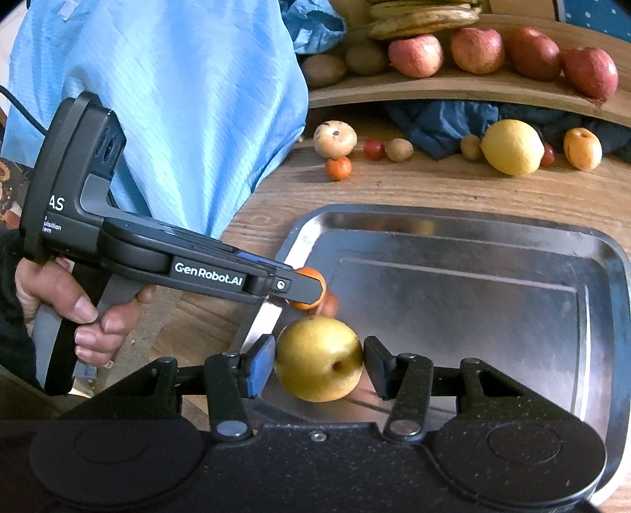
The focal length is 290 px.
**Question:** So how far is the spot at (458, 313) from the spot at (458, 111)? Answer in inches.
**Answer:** 8.6

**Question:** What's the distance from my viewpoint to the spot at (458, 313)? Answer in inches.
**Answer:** 7.4

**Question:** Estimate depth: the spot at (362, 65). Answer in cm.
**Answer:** 30.9

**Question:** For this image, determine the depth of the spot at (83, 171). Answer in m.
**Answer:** 0.094

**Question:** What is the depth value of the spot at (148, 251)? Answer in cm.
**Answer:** 10.6

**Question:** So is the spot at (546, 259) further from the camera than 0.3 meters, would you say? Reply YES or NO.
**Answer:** NO

